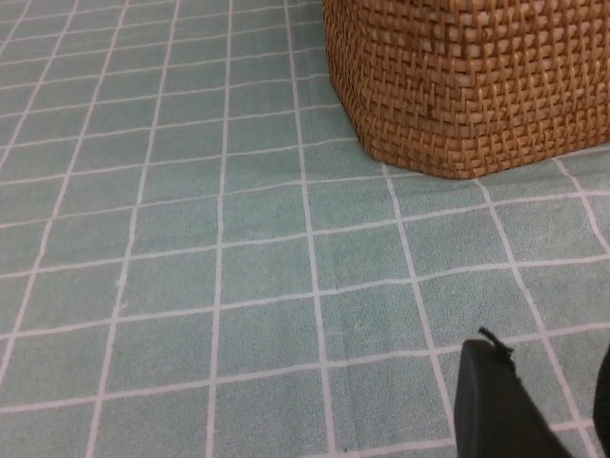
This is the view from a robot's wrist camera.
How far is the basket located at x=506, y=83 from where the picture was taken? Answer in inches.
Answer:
roughly 11 in
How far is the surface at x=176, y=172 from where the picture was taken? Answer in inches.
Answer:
roughly 14 in
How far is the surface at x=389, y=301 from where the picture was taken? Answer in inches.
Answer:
roughly 10 in
